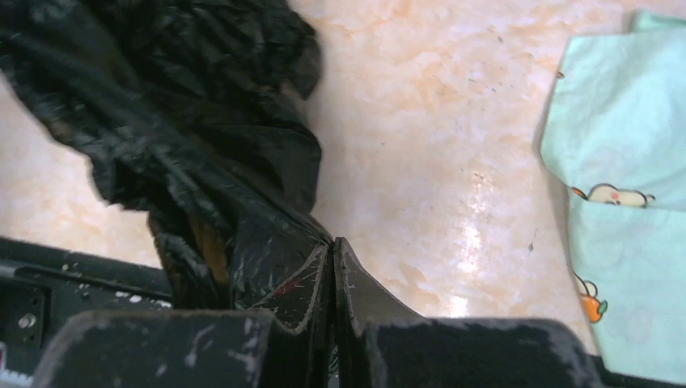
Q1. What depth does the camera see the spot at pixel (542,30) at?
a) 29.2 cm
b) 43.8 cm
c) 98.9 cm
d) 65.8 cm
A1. a

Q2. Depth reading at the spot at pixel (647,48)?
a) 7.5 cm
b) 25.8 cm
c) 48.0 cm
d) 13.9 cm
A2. b

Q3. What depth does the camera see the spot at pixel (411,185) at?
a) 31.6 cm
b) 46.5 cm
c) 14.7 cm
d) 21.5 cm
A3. a

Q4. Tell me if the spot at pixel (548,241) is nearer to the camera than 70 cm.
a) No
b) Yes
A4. b

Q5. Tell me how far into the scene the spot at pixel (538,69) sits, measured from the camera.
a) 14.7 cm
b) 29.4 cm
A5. b

